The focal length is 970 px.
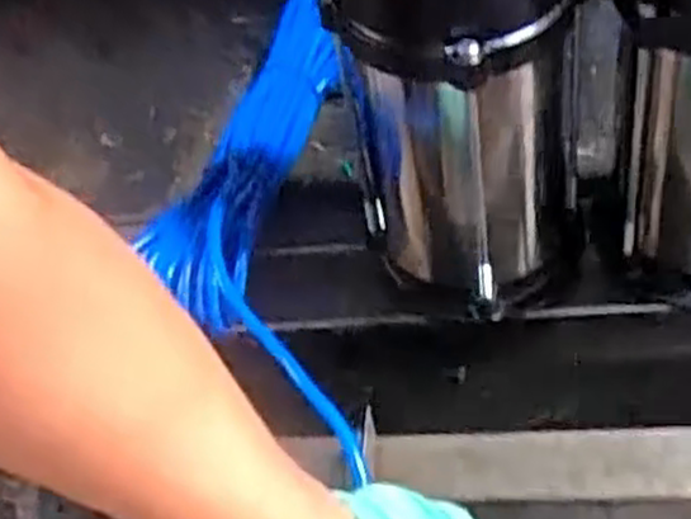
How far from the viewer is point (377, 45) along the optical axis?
476mm

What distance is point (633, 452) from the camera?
52.6 cm

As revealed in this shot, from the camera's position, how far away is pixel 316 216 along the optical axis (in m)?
0.689

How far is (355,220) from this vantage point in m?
0.680

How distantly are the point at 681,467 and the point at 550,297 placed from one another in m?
0.131

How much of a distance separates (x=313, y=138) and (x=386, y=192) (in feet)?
0.534

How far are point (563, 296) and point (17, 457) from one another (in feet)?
1.161

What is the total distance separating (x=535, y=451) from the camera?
53.7cm

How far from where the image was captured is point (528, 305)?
59.7cm

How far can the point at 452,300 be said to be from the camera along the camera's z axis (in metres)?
0.594

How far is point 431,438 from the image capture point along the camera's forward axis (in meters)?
0.560

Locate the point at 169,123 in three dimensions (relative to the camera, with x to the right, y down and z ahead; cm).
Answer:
(-14.0, -11.2, 80.6)

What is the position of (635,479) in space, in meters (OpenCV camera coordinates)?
(0.157, 0.117, 0.517)

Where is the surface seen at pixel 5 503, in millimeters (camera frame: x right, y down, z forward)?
(-415, 299, 1291)

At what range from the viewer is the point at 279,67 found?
729 millimetres
